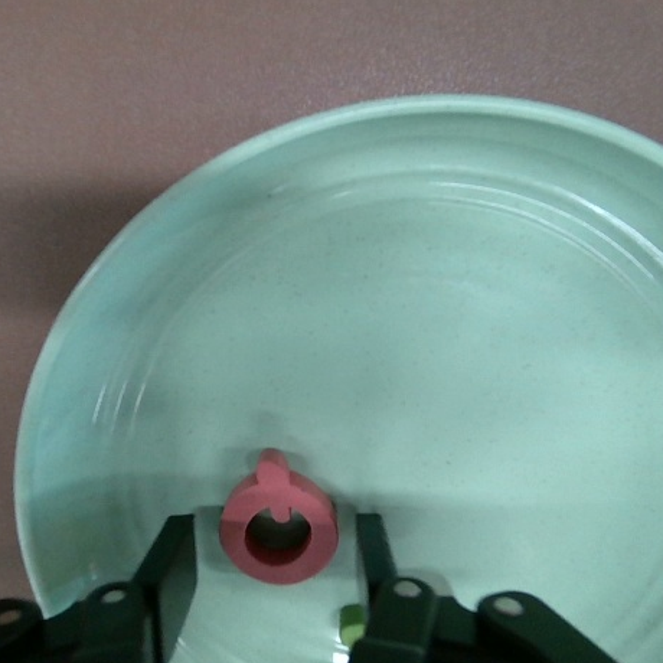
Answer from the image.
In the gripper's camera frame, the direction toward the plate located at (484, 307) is up.
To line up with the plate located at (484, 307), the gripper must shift right.
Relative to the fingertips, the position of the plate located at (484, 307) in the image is higher.
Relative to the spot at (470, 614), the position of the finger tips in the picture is higher.
